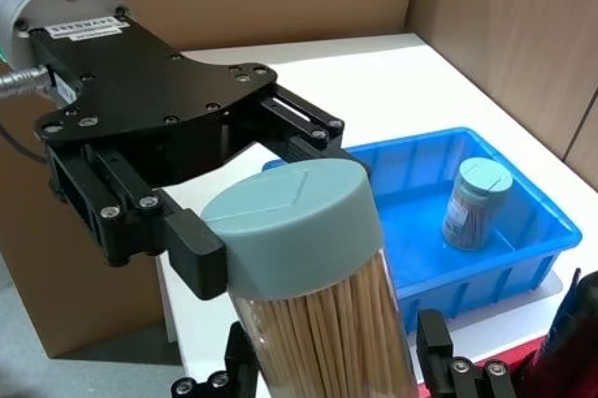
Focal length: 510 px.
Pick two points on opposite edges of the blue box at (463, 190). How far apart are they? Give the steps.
Real size ≈ 17.9 cm
Edges: (444, 131), (499, 299)
Size in pixels = √((499 − 444)² + (299 − 131)²) = 177 px
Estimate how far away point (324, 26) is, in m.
0.838
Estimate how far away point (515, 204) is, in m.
0.498
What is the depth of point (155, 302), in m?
1.052
